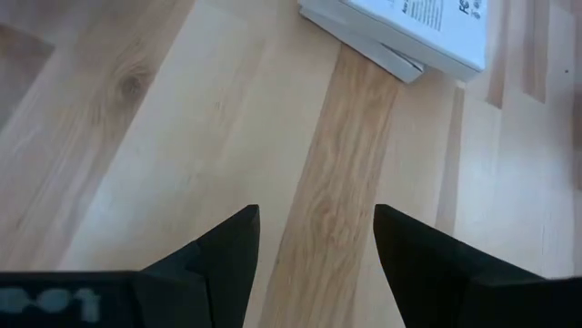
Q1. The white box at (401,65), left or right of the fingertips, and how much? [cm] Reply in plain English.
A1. For the white box at (401,65): 6cm to the right.

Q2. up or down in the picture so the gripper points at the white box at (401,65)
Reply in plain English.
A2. Up in the wrist-cam view.

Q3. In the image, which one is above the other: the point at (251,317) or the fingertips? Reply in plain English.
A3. In the image, the fingertips are above the point at (251,317).

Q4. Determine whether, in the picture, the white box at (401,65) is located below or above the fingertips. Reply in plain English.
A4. In the picture, the white box at (401,65) is above the fingertips.

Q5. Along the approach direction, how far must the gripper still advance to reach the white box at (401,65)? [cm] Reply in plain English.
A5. Around 9cm to go.

